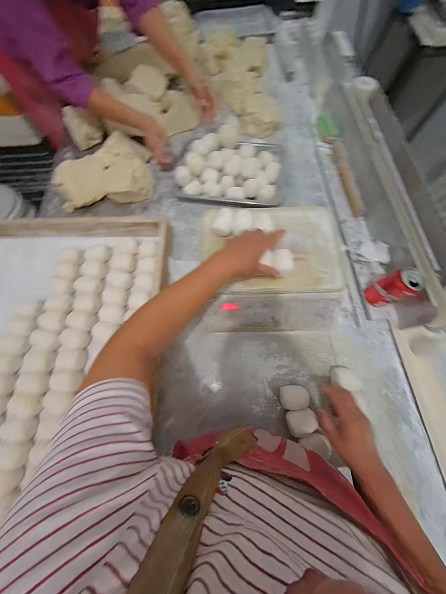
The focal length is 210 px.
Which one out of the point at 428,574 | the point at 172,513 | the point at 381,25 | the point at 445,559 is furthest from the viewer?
the point at 381,25

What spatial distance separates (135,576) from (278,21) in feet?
5.758

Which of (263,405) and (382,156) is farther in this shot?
(382,156)

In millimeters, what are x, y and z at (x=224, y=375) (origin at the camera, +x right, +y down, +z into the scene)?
(4, 193, 507)

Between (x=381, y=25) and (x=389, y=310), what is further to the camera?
(x=381, y=25)

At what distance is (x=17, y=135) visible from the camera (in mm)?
1172

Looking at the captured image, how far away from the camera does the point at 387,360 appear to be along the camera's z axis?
51.3 centimetres

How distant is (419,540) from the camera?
296 mm

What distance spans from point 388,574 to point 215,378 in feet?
1.186

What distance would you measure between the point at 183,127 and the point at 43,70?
399 mm

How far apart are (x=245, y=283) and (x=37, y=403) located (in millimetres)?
543

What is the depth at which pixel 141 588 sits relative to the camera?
0.134 m

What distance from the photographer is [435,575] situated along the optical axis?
10.82 inches

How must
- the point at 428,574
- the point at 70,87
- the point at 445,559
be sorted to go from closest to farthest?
the point at 428,574, the point at 445,559, the point at 70,87

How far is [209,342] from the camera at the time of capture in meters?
0.528

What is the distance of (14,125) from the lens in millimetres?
1128

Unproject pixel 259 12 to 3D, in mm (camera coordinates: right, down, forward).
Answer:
(176, -1386, 1007)

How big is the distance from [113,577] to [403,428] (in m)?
0.588

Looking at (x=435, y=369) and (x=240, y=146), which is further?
(x=240, y=146)

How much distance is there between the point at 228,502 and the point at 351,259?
617 millimetres

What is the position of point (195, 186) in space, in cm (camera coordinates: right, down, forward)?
(-8.8, -35.4, 66.0)

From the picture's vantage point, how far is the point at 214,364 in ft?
1.691

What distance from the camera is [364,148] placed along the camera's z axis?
2.045ft
